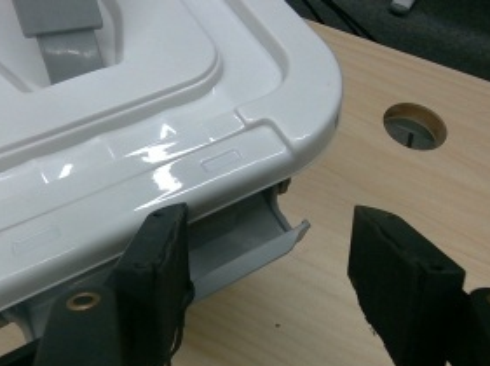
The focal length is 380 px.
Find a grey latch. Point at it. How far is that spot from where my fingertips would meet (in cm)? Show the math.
Where the fingertips would meet: at (266, 238), depth ≈ 11.2 cm
Grey latch: at (61, 21), depth ≈ 11.6 cm
Forward = object depth - fingertip depth = 11.6 - 11.2 = 0.4 cm
Right of the fingertips ≈ -6.3 cm
Down from the fingertips ≈ -6.7 cm
Distance = √(forward² + right² + down²) = √(0.4² + (-6.3)² + (-6.7)²) = 9.2 cm
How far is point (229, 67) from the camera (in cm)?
13.2
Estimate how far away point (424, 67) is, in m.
0.333
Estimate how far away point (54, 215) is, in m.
0.084
